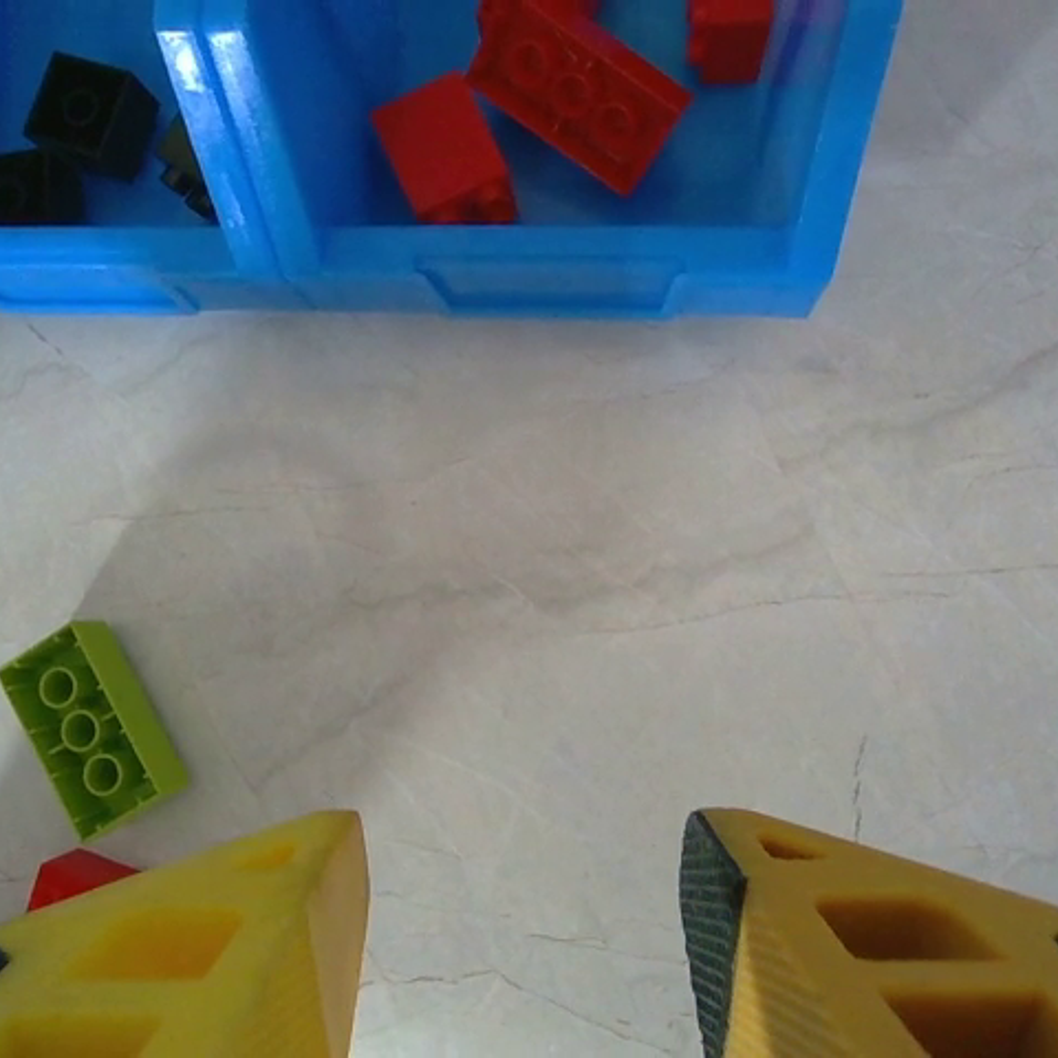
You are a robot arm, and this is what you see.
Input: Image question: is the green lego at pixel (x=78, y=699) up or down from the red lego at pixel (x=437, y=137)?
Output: down
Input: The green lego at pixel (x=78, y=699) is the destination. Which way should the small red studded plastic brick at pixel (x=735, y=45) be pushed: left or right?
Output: left
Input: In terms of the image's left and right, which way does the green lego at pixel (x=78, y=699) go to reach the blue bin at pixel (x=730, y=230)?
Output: right
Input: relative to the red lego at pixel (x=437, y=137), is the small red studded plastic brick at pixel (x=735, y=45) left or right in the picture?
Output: right
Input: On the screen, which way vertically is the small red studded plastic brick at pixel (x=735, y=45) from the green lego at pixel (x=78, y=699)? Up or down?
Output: up
